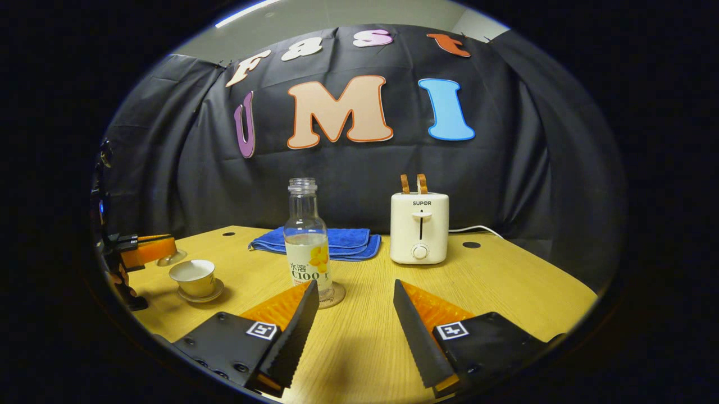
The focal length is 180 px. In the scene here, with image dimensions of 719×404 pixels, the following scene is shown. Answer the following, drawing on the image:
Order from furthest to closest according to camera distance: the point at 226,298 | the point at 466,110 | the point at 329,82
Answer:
the point at 329,82 > the point at 466,110 > the point at 226,298

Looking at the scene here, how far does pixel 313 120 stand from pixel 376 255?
53.0cm

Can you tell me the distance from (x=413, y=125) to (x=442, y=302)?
1.785 ft

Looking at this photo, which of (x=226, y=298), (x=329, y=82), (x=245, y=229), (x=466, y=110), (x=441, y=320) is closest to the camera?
(x=441, y=320)

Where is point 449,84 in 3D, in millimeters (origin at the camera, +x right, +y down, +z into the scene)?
(311, -484, 428)

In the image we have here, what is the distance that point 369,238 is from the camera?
50.1cm

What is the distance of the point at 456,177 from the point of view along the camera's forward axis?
495 mm

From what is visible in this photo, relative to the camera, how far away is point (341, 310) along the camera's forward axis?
0.207m

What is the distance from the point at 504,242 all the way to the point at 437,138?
412mm

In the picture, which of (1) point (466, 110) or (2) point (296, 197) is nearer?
(2) point (296, 197)

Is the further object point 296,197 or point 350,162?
point 350,162

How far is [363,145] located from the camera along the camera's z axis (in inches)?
20.99

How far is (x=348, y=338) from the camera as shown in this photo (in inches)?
5.84

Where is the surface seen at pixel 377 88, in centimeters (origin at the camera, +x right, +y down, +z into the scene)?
(5.8, -45.0, 48.3)

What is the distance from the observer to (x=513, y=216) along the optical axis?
1.557 ft

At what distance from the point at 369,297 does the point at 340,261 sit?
155 millimetres

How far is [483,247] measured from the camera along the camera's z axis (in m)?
0.384

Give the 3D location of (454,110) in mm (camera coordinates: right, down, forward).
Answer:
(307, -357, 448)

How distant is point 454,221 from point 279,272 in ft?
1.708

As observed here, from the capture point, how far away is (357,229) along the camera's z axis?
55.2 centimetres

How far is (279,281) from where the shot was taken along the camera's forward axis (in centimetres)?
26.3

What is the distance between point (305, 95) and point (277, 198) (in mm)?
464

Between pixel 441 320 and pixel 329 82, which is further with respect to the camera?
pixel 329 82
